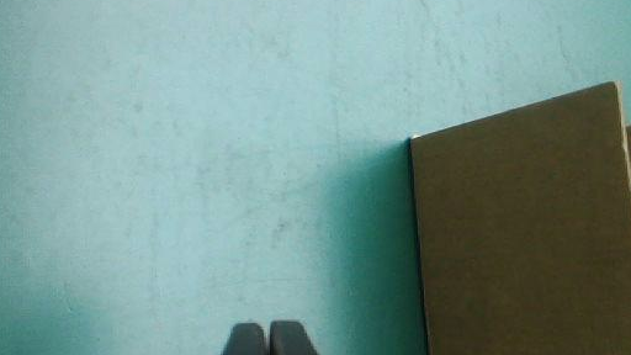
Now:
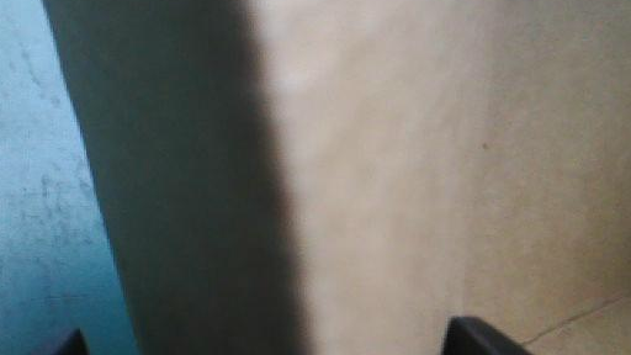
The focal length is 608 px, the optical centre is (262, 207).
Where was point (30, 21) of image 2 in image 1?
[567, 11]
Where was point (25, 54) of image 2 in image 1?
[562, 41]
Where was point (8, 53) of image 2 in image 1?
[551, 37]
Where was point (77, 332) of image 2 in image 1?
on the gripper
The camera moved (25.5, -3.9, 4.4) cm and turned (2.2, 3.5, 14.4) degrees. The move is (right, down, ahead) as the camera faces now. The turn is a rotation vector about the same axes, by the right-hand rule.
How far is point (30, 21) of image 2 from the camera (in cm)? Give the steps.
Same point in image 1: (567, 11)
Lens distortion: small
With the camera's turn undone = (567, 11) rotated by (-2.2, -3.5, -14.4) degrees = (466, -21)
Shift in x = 466 - 30 = 436 px
Pixels from centre = 466 - 262 = 204 px
Depth = (focal length · move right - pixels from centre · move ahead) / shift = (608 · 25.5 - 204 · 4.4) / 436 = (15504 - 897.6) / 436 = 14606.4 / 436 = 33.5 cm
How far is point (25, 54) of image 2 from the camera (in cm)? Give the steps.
Same point in image 1: (562, 41)
Lens distortion: small
With the camera's turn undone = (562, 41) rotated by (-2.2, -3.5, -14.4) degrees = (469, 7)
Shift in x = 469 - 25 = 444 px
Pixels from centre = 469 - 262 = 207 px
Depth = (focal length · move right - pixels from centre · move ahead) / shift = (608 · 25.5 - 207 · 4.4) / 444 = (15504 - 910.8) / 444 = 14593.2 / 444 = 32.9 cm
